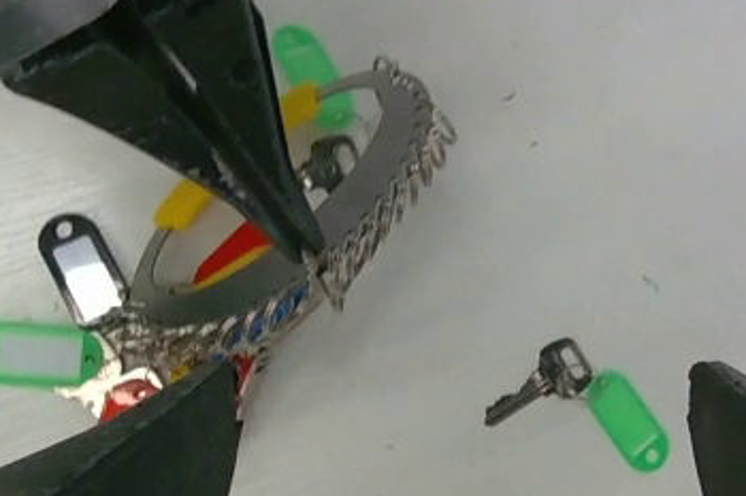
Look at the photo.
Based on the image, should the gripper go left or right to retreat from the green-tagged key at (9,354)?
Options: left | right
-> right
Does forward motion of 210 mm put the gripper's fingertips on the near side of the point level with the green-tagged key?
Options: Yes | No
-> No
